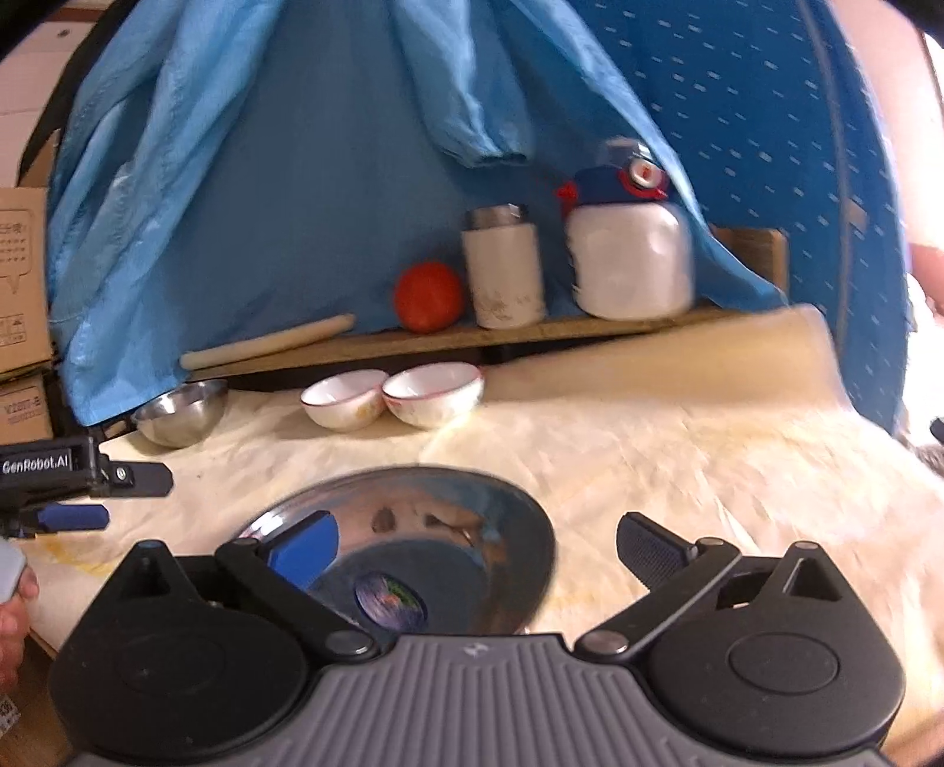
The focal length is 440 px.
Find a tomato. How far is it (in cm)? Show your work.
Pixel: (428, 295)
Edges: (394, 310), (463, 285)
Span in pixels = √((463 - 394)² + (310 - 285)²) = 73 px
True span ≈ 7.0 cm
Depth = focal length × true span / span in pixels = 440 × 7.0 / 73 = 42.2 cm
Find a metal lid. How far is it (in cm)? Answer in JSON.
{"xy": [497, 218], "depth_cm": 34.4}
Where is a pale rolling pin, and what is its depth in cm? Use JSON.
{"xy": [269, 348], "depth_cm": 44.8}
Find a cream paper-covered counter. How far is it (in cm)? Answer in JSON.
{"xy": [679, 472], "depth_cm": 23.5}
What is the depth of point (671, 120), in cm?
35.8
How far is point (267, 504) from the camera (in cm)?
27.3
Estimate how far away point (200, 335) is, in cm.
46.6
